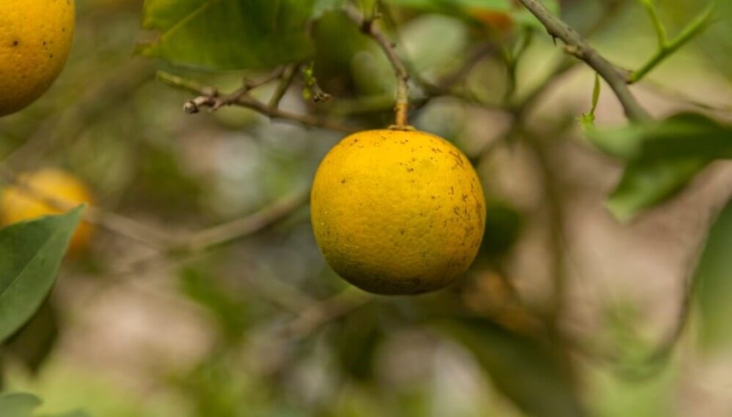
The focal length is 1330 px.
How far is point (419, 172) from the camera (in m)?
0.549
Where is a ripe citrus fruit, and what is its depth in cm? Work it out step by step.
Position in the image: (397, 211)
Edges: (315, 179), (479, 242)
Apparent size = √((479 - 315)² + (242 - 179)²) = 176 px
True size ≈ 7.3 cm
Distance = focal length × true size / apparent size = 1330 × 7.3 / 176 = 55.2 cm
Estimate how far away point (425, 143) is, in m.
0.563
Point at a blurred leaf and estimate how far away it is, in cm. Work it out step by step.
Position in the image: (651, 184)
Edges: (607, 206), (707, 160)
Apparent size = √((707 - 607)² + (206 - 160)²) = 110 px
True size ≈ 4.0 cm
Distance = focal length × true size / apparent size = 1330 × 4.0 / 110 = 48.4 cm
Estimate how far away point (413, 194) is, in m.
0.546
